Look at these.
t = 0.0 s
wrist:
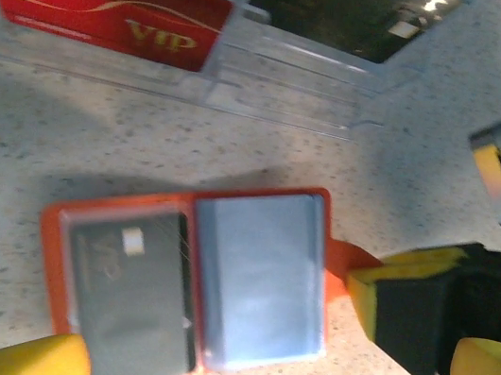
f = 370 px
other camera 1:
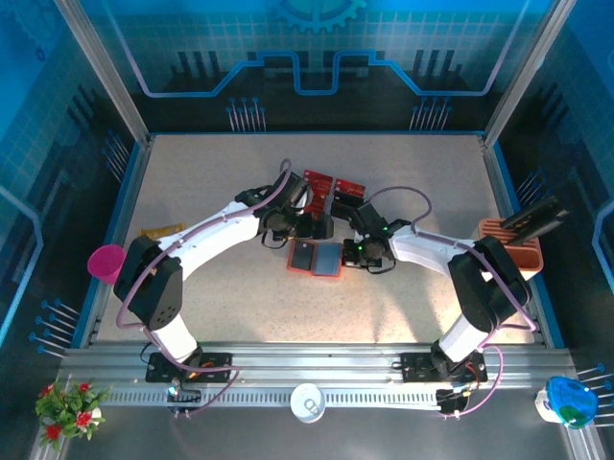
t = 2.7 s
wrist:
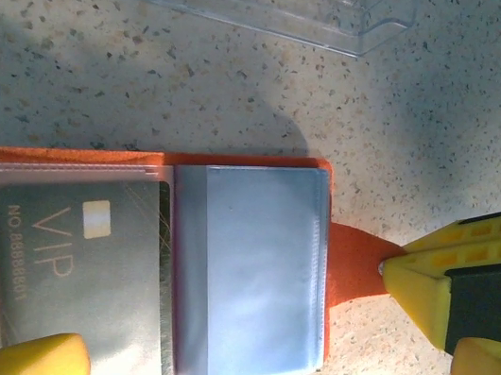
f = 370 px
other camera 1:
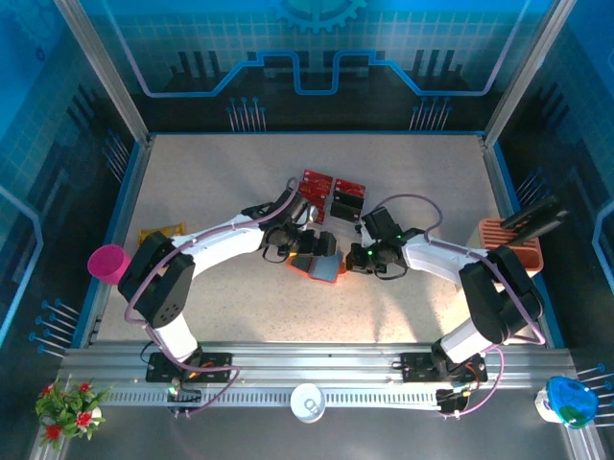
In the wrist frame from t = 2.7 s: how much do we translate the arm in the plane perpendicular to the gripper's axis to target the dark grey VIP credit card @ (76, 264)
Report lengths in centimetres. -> Left 5.7 centimeters and up 1.2 centimeters
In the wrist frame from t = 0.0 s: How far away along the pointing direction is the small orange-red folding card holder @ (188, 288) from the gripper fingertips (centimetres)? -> 8.6 centimeters
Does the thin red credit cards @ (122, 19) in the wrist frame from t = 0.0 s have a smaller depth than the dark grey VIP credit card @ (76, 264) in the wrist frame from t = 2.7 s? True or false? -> False
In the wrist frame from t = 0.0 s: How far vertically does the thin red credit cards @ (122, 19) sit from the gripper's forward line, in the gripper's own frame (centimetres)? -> Up 7.9 centimeters
